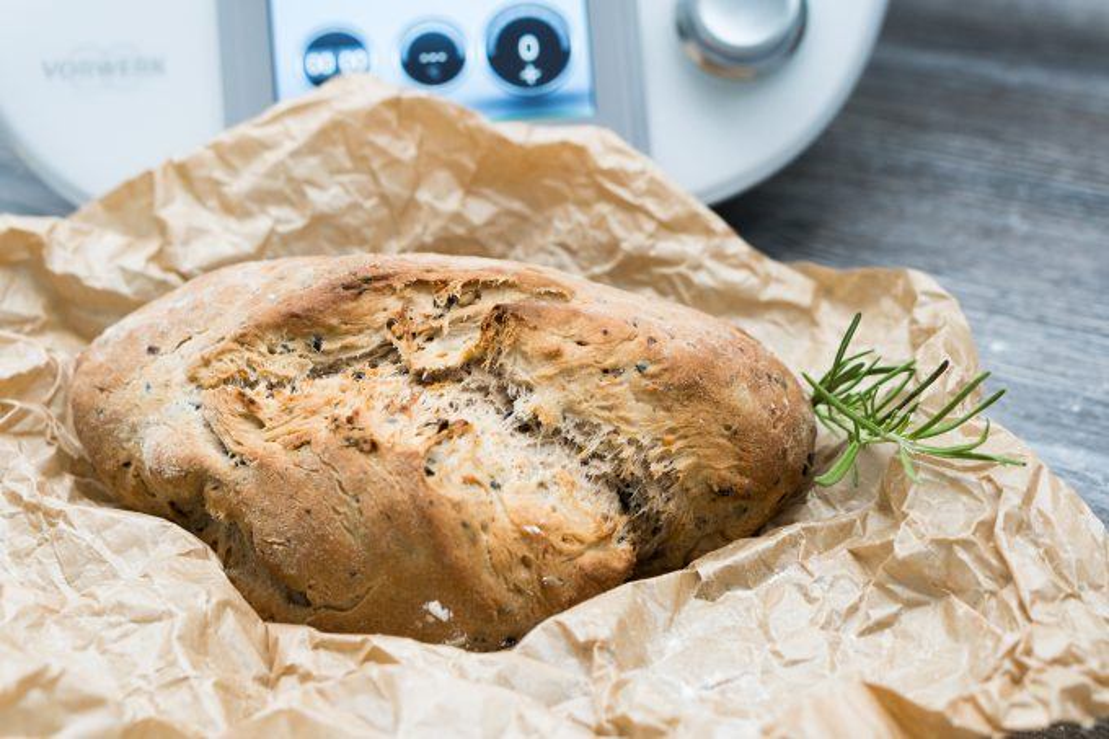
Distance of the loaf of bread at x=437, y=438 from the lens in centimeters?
46.0 centimeters
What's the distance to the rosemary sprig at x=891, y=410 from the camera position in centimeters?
50.3 centimeters
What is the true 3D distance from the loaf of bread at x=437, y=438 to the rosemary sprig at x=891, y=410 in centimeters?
12.2 centimeters
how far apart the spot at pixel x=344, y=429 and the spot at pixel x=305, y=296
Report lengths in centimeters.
4.1 centimeters
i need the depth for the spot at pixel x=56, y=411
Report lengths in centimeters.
51.2 centimeters
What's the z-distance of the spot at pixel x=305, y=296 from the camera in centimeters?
48.2 centimeters
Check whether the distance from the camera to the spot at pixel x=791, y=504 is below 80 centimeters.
yes
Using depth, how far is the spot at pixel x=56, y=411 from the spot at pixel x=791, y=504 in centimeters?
19.3 centimeters
